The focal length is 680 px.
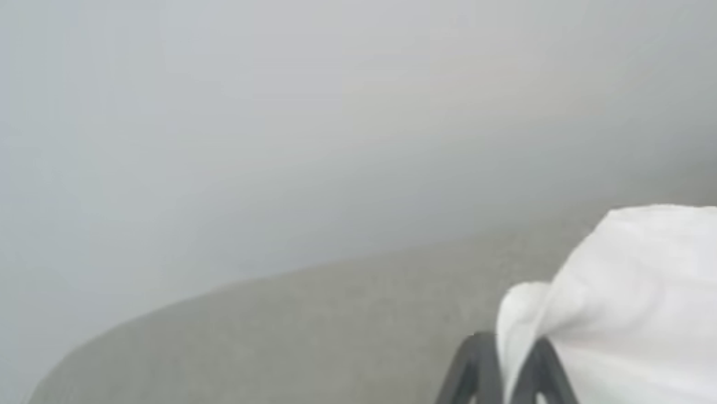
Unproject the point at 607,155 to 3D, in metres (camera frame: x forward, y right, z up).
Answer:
(0.604, 0.230, 0.044)

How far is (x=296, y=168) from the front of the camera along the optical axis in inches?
25.99

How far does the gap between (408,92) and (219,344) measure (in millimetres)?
269

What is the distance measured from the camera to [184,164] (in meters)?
0.672

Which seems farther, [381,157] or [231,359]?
[381,157]

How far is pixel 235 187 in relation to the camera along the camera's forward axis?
686 mm

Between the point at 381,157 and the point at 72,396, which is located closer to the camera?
the point at 72,396

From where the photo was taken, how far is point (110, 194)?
709mm

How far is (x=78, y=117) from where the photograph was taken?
2.128 ft

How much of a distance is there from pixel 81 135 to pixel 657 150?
0.517 metres

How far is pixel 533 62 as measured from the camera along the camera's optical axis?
21.57 inches

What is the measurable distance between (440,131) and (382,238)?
150mm

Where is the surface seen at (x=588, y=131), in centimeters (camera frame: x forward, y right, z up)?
(58.9, 20.5, 6.5)

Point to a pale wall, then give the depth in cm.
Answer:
[188, 11], 56.0 cm

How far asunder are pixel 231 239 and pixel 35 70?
0.228 metres

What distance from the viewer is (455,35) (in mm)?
540

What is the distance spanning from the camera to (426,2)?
0.523 m
